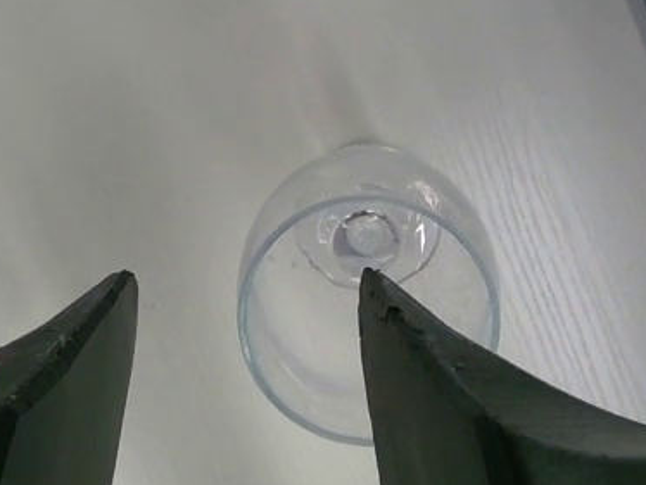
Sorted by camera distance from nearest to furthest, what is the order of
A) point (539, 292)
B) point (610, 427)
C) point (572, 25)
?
point (610, 427), point (572, 25), point (539, 292)

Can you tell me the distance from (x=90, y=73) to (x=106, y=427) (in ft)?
0.911

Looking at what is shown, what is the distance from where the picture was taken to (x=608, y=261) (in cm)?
35.1

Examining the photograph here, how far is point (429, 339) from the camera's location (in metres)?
0.106

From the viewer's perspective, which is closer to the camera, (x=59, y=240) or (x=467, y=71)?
(x=467, y=71)

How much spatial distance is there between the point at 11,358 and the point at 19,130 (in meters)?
0.305

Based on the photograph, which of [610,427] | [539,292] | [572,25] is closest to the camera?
[610,427]

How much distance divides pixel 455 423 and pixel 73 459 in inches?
2.13

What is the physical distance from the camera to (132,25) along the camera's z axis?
13.58 inches

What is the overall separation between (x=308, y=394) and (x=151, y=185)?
0.465 feet

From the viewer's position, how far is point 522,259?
0.354 metres

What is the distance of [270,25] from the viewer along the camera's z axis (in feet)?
1.115

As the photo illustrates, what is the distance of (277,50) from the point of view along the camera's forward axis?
342 millimetres

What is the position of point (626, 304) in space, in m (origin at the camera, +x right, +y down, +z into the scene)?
(0.151, 0.030, 0.354)

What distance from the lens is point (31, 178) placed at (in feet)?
1.195

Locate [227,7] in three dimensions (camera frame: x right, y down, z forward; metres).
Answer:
(-0.050, -0.122, 0.340)

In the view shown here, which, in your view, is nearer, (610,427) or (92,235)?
(610,427)

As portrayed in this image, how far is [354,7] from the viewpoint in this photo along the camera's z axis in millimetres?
335

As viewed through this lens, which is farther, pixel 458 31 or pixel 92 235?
pixel 92 235

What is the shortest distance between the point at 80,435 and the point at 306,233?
0.860ft

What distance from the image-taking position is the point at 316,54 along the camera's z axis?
1.118 ft

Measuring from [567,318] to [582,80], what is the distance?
4.70 inches

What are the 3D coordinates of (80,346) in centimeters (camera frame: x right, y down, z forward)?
(-3.6, 1.5, 9.9)
